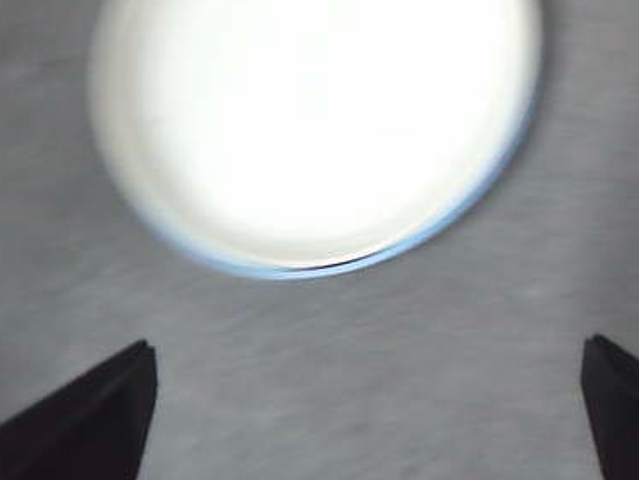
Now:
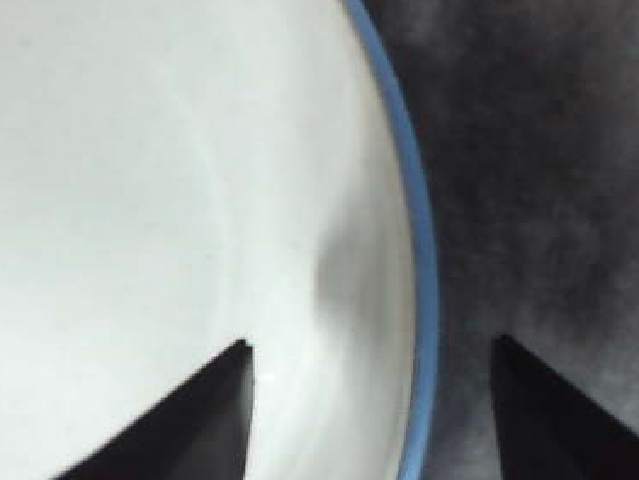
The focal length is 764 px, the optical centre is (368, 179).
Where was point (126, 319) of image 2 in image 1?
[357, 113]
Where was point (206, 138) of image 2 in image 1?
[409, 42]
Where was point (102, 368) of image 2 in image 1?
[341, 134]
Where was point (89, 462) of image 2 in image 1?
on the gripper
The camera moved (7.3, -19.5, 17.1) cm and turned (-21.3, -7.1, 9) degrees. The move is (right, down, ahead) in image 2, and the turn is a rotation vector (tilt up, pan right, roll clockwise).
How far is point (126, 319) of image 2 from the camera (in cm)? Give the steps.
Match in image 1: (357, 113)
Lens distortion: small
Without the rotation = (357, 113) rotated by (21.3, 7.1, -9) degrees = (421, -203)
Shift in y = -203 − 319 = -522 px
Pixels from centre = -203 − 179 = -382 px
Depth = (focal length × move down − pixels from centre × move ahead) ÷ shift = (764 × (-19.5) − (-382) × 17.1) ÷ (-522) = (-14898 − (-6532.2)) ÷ (-522) = -8365.8 ÷ (-522) = 16.0 cm
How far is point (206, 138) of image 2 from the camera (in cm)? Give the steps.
Match in image 1: (409, 42)
Lens distortion: small
Without the rotation = (409, 42) rotated by (21.3, 7.1, -9) degrees = (469, -306)
Shift in y = -306 − 138 = -444 px
Pixels from centre = -306 − 179 = -485 px
Depth = (focal length × move down − pixels from centre × move ahead) ÷ shift = (764 × (-19.5) − (-485) × 17.1) ÷ (-444) = (-14898 − (-8293.5)) ÷ (-444) = -6604.5 ÷ (-444) = 14.9 cm
